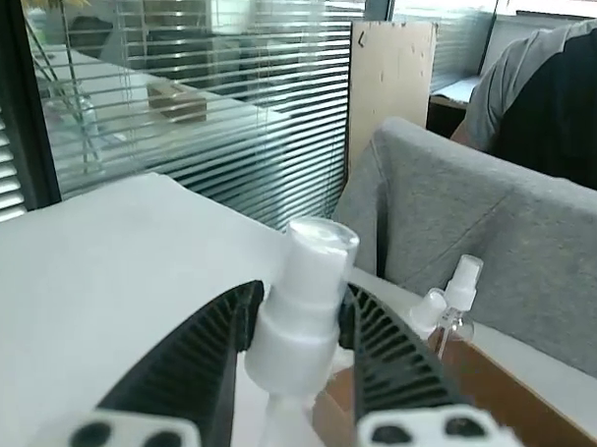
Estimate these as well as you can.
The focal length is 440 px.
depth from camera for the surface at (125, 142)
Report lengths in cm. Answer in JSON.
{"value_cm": 78.6}
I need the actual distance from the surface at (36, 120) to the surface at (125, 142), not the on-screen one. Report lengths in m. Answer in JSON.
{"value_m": 0.182}
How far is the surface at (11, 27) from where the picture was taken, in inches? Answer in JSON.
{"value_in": 21.9}
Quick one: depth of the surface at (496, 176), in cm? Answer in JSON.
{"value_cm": 43.7}
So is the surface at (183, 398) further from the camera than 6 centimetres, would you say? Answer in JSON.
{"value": true}
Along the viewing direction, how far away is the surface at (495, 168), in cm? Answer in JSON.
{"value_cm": 43.8}
